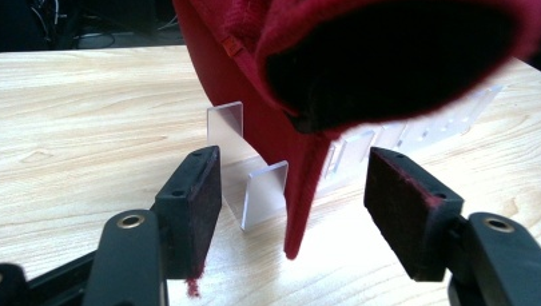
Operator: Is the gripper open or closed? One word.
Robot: Open
Operator: Between the point at (90, 66) and the rack at (266, 193), how far is it? Roughly is fine. Answer in a sentence.
Robot: The segment joining the rack at (266, 193) and the point at (90, 66) has a length of 278 mm.
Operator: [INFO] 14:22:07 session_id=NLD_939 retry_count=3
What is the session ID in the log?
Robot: The session ID is NLD_939.
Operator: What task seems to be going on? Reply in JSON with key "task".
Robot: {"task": "placing a piece of cloth into a clear plastic rack"}
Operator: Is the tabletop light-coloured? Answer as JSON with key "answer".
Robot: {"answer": "yes"}
Operator: Which is nearest the camera out of the spot at (230, 86) and the point at (167, 215)? Answer in a sentence.
Robot: Measured from the camera, the closer of the spot at (230, 86) and the point at (167, 215) is the point at (167, 215).
Operator: Check whether the point at (172, 50) lies at a greater depth than the point at (143, 88). Return a boolean.
Robot: true
